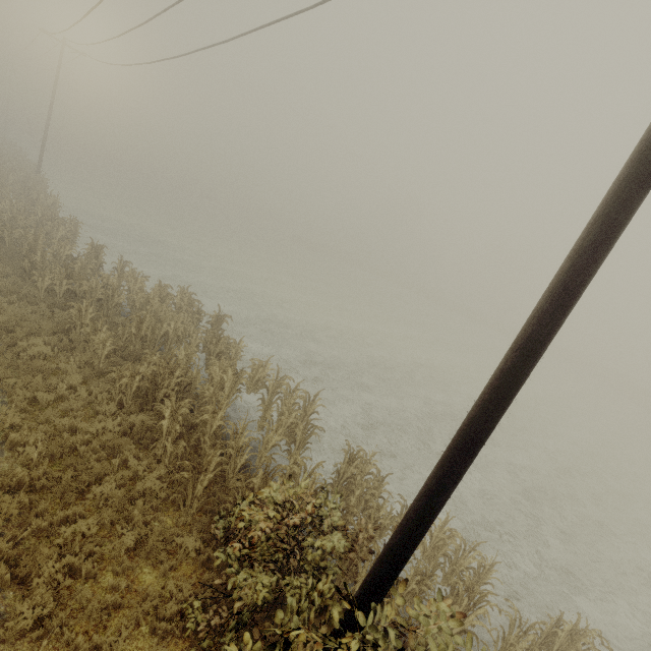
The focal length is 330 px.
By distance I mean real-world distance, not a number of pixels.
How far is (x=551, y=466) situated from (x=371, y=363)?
10793mm

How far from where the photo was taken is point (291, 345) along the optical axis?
61.7 feet

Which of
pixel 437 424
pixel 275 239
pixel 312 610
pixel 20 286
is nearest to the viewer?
pixel 312 610

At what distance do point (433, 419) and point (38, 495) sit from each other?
1533 cm

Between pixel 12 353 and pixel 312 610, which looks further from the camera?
pixel 12 353

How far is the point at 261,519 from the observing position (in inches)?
197

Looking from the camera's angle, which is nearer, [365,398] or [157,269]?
[365,398]

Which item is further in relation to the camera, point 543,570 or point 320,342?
point 320,342

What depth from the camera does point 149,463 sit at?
26.1 feet

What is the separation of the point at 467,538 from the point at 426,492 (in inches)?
361

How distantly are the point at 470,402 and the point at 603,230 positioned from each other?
20.7 m

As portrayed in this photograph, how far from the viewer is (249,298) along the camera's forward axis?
24109mm

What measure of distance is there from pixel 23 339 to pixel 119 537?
746 cm

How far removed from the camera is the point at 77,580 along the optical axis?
564 centimetres

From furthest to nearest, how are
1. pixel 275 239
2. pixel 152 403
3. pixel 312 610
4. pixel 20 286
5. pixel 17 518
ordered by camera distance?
pixel 275 239 → pixel 20 286 → pixel 152 403 → pixel 17 518 → pixel 312 610

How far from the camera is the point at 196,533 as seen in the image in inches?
276

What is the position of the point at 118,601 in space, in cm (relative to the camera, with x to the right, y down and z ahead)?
(-345, 460, 542)

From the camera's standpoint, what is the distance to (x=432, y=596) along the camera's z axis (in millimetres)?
7926

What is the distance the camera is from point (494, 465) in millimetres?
14797
